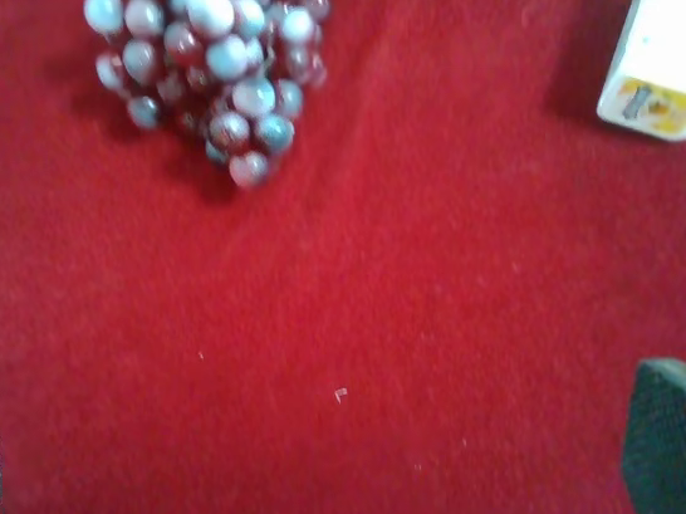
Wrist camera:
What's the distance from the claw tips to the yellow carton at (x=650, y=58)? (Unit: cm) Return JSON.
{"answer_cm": 29.5}
